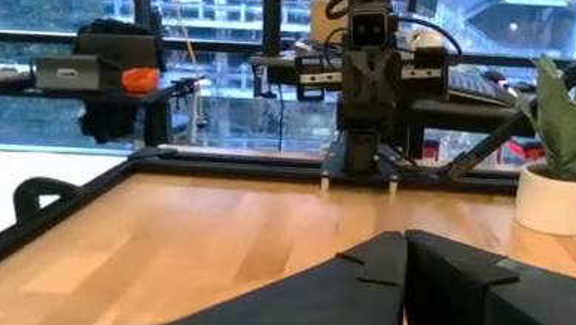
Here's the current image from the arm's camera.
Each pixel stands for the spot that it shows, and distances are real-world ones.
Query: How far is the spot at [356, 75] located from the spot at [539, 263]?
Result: 296 millimeters.
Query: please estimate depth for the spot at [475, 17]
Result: 2490 millimeters.
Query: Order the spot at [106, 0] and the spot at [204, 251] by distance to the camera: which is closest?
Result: The spot at [204, 251].
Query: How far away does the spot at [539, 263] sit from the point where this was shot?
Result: 491 millimeters.
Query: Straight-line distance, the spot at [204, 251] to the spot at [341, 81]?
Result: 254 millimeters.
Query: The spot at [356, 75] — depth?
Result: 562 millimeters.
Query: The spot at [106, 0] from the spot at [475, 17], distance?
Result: 1989 millimeters.
